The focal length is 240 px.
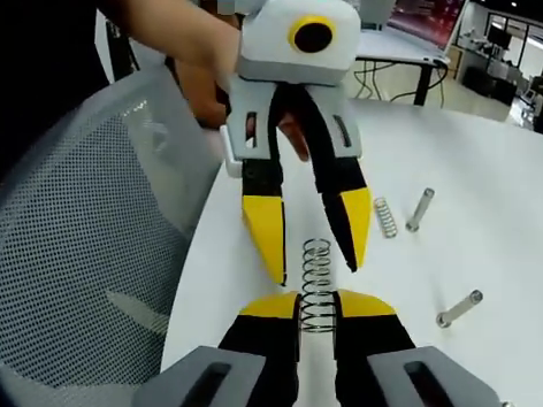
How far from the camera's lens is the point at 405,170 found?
0.324 meters

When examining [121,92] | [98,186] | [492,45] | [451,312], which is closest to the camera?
[451,312]

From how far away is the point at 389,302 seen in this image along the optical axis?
0.629ft

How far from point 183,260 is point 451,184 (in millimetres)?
386

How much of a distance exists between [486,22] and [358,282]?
667.7 cm

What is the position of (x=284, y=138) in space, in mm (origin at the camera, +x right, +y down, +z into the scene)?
(21, -109, 399)

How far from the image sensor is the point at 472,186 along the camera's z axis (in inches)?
11.34

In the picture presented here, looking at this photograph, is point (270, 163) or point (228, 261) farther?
point (228, 261)

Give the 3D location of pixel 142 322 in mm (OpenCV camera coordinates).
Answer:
(-131, 117, 195)

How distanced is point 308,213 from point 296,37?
0.649 ft

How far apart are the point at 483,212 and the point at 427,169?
0.378ft

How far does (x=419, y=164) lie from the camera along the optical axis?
13.13 inches

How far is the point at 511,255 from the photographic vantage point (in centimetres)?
19.2

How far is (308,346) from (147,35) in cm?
36.0

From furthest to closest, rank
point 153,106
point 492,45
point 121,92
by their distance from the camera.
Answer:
point 492,45
point 153,106
point 121,92

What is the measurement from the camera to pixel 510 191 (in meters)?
0.270

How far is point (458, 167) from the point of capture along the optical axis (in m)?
0.325

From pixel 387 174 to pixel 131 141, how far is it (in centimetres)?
33.3

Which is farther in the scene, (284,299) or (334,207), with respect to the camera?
(334,207)

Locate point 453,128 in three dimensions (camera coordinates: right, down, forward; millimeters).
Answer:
(413, -170, 426)

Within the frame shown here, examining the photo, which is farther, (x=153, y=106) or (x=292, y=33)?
(x=153, y=106)

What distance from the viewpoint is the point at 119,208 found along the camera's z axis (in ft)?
0.681

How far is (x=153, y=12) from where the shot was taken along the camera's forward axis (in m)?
0.192
